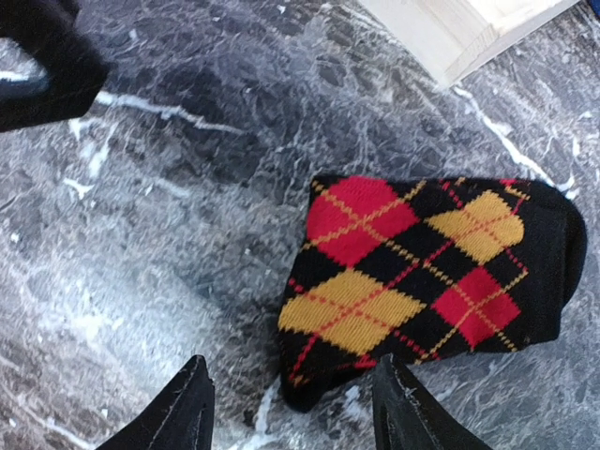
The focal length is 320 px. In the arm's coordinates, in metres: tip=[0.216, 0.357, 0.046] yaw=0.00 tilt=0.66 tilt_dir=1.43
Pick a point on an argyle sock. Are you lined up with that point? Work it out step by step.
Argyle sock: at (424, 271)
Spot straight below the gripper: (292, 386)
Gap right in the image ~ 0.057 m
Gap up in the image ~ 0.038 m
Image right, in the arm's axes = (cos(yaw), sin(yaw)) = (cos(0.00), sin(0.00)) = (1.000, 0.000)
Image up, in the arm's axes = (-sin(yaw), cos(yaw)) = (0.000, 1.000)
Move = gap right * image right + gap up * image up = 0.057 * (1.000, 0.000) + 0.038 * (0.000, 1.000) = (0.057, 0.038) m
New position = tip + move = (0.216, 0.357) + (0.057, 0.038) = (0.273, 0.395) m
Length of the move = sqrt(0.057**2 + 0.038**2) = 0.069 m
Lined up (within 0.02 m)? 0.069 >= 0.02, so no
